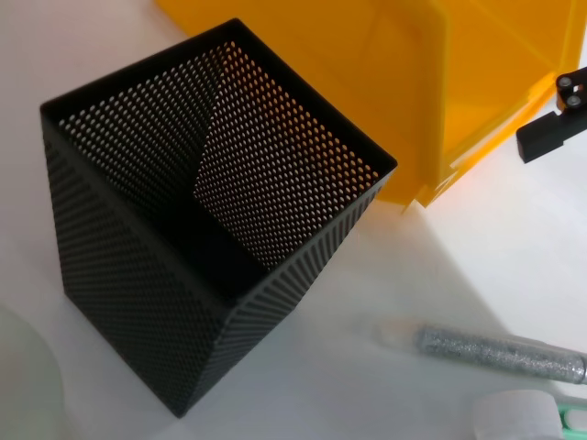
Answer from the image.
1. What's the camera depth reading for the glue @ (501,353)? Tell me briefly.
Measured from the camera, the glue @ (501,353) is 25.6 cm away.
2. Which is closest to the camera between the point at (496,134) and the point at (57,271)? Use a full sentence.
Of the point at (496,134) and the point at (57,271), the shallower in depth is the point at (57,271).
3. The pen holder @ (212,247) from the glue @ (501,353), distance? Use a full sentence.
The pen holder @ (212,247) and the glue @ (501,353) sit about 14.0 cm from each other.
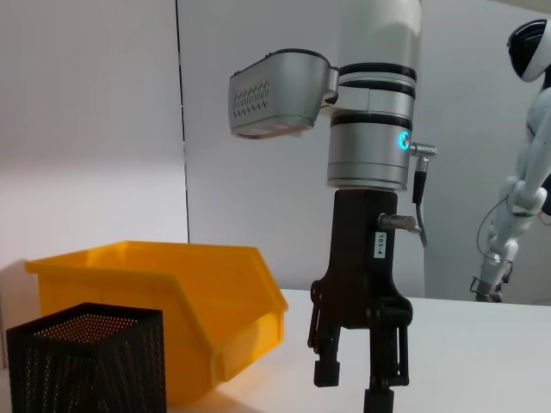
4. What's the camera depth reading for the pen holder @ (87,362)? Use a full sentence.
Measured from the camera, the pen holder @ (87,362) is 30.9 cm away.
5. Which is closest to the camera between the trash can @ (173,293) and the point at (468,224)? Use a full sentence.
Of the trash can @ (173,293) and the point at (468,224), the shallower in depth is the trash can @ (173,293).
6. The trash can @ (173,293) from the pen holder @ (87,362), distance? Use a full sentence.
The trash can @ (173,293) and the pen holder @ (87,362) sit about 12.8 cm from each other.
